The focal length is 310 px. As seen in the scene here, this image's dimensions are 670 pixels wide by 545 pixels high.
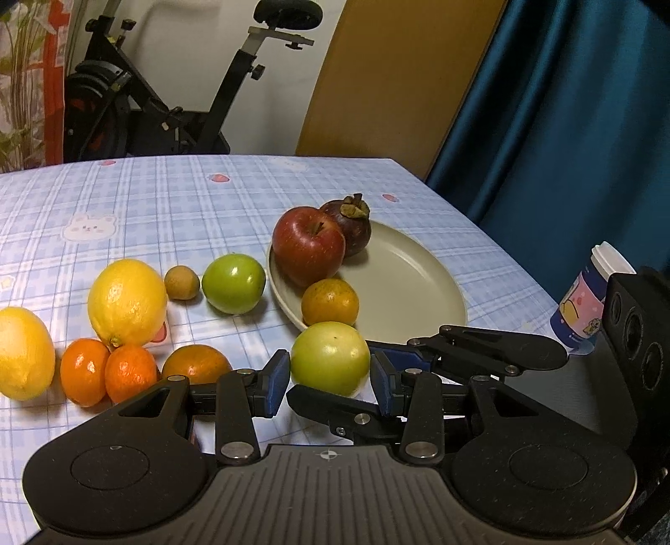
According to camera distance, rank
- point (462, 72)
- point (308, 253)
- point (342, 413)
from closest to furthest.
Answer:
point (342, 413) < point (308, 253) < point (462, 72)

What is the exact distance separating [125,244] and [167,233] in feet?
0.145

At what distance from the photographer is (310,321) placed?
22.2cm

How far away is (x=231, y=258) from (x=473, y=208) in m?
0.594

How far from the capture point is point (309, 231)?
0.797ft

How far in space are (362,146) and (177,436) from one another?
684mm

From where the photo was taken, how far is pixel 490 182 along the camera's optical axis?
586 millimetres

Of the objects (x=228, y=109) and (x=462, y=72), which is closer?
(x=462, y=72)

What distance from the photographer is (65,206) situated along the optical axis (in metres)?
0.251

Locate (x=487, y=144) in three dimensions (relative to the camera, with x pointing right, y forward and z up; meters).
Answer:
(0.351, 0.584, 0.303)

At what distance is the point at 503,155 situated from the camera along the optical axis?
541 mm

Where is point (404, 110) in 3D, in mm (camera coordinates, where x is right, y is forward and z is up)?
(161, 584, 366)

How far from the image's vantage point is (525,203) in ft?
1.630

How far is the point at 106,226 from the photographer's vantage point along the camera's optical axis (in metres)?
0.253

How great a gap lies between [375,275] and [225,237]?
0.156m

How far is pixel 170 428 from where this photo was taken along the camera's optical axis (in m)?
0.064

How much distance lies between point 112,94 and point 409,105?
925 mm

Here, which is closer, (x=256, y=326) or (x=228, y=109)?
(x=256, y=326)

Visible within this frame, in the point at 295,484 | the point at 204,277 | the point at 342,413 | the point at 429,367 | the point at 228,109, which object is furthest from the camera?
the point at 228,109

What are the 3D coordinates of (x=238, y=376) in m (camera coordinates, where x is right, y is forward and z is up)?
(-0.031, 0.100, -0.032)

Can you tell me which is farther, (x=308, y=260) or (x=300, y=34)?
(x=300, y=34)

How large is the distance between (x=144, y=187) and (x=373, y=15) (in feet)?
1.733

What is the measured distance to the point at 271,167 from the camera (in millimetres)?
444
